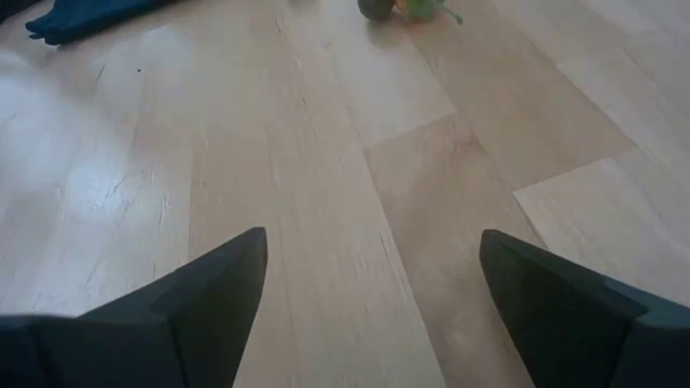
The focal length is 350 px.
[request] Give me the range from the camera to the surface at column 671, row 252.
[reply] 10.5 centimetres
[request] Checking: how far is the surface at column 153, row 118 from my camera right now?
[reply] 23.5 centimetres
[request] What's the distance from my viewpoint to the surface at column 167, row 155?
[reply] 20.8 centimetres
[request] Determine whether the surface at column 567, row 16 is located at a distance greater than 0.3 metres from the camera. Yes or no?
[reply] no
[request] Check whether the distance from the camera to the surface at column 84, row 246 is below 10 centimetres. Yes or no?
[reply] no
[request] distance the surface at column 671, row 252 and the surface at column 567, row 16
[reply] 12.4 centimetres
